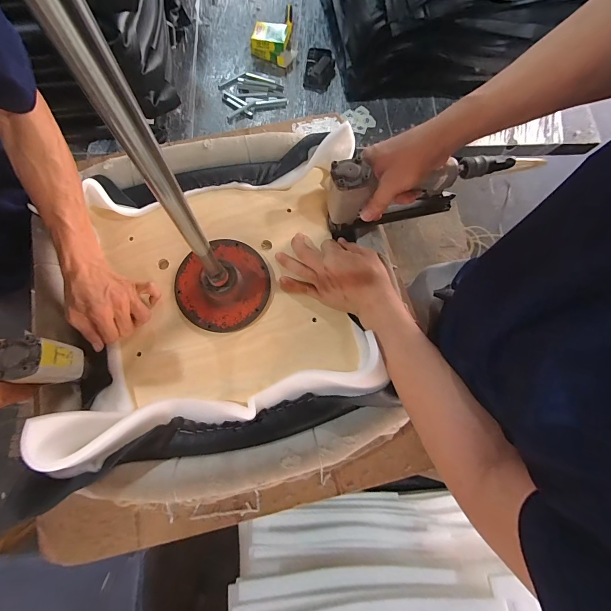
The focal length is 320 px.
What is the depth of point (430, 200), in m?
0.444
